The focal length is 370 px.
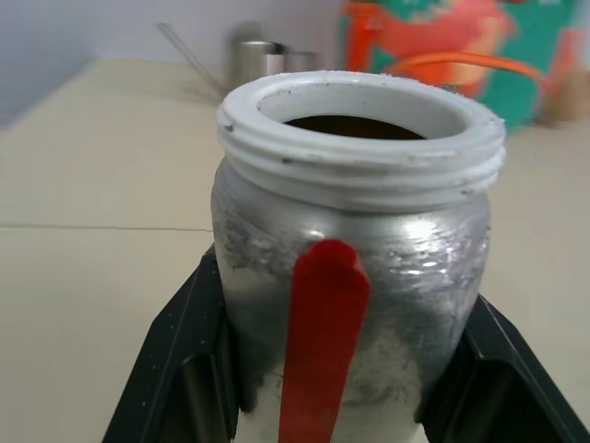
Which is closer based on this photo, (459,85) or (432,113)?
(432,113)

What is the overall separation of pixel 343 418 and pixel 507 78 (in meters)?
0.46

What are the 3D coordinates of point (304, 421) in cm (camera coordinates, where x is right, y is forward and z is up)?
(0.2, 6.3, -3.5)

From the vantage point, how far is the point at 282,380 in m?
0.06

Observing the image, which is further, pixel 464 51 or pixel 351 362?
pixel 464 51

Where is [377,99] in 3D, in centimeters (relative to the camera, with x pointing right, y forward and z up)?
(1.5, 6.7, 2.3)

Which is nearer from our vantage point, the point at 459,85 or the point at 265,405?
the point at 265,405

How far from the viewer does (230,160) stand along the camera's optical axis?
0.185ft

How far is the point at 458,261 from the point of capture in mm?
55

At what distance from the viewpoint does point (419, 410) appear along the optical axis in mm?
66

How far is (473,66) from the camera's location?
39.5 cm

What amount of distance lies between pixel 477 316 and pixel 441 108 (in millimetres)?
38

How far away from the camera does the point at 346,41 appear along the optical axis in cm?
40.4

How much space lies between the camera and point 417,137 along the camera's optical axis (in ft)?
0.21

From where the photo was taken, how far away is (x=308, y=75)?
2.59 inches

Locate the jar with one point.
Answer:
(356, 267)
